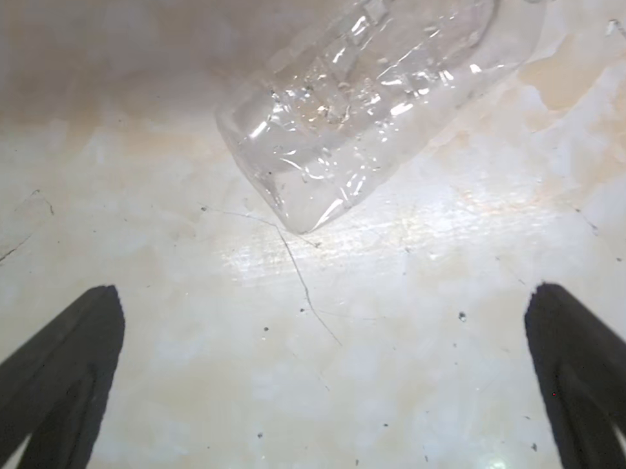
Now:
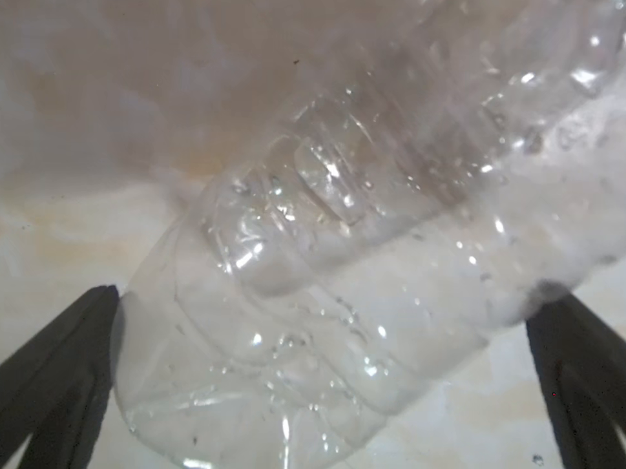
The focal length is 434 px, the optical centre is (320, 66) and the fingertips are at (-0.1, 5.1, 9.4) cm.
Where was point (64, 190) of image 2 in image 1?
[159, 91]
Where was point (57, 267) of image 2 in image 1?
[137, 154]
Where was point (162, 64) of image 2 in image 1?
[250, 8]
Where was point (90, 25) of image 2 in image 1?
out of view
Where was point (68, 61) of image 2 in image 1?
out of view
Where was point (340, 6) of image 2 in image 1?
out of view
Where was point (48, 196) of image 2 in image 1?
[146, 96]
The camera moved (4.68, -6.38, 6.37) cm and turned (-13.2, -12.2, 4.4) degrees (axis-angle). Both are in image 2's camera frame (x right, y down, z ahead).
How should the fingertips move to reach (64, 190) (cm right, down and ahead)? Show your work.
In image 1: (159, 91)
Lens distortion: small
Corrected for the turn = (159, 91) rotated by (13.2, 12.2, -4.4) degrees = (255, 0)
Disparity in x = 255 - 64 = 191 px
Pixels from centre = 255 - 320 = -65 px
Depth = (focal length · move right - pixels from centre · move ahead) / disparity = (434 · 4.68 - (-65) · 6.37) / 191 = (2031.12 - (-414.05)) / 191 = 2445.17 / 191 = 12.8 cm
Right of the camera ≈ -7.6 cm
Down from the camera ≈ 3.4 cm
From the fingertips = (right, down, depth) - fingertips = (-7.6, 3.4, 12.8) - (-0.1, 5.1, 9.4) = (-7.5, -1.7, 3.4) cm
Would closing now pinch that exact spot? no
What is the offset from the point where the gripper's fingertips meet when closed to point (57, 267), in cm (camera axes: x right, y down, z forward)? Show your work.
In image 1: (137, 154)
Lens distortion: small
Corrected for the turn = (137, 154) rotated by (13.2, 12.2, -4.4) degrees = (244, 60)
Disparity in y = 60 - 267 = -207 px
Pixels from centre = 60 - 66 = -6 px
Depth = (focal length · move down - pixels from centre · move ahead) / disparity = (434 · (-6.38) - (-6) · 6.37) / (-207) = (-2768.92 - (-38.22)) / (-207) = -2730.7 / (-207) = 13.2 cm
Right of the camera ≈ -8.0 cm
Down from the camera ≈ 5.7 cm
From the fingertips = (right, down, depth) - fingertips = (-8.0, 5.7, 13.2) - (-0.1, 5.1, 9.4) = (-7.9, 0.6, 3.8) cm
Would closing now pinch that exact spot? no
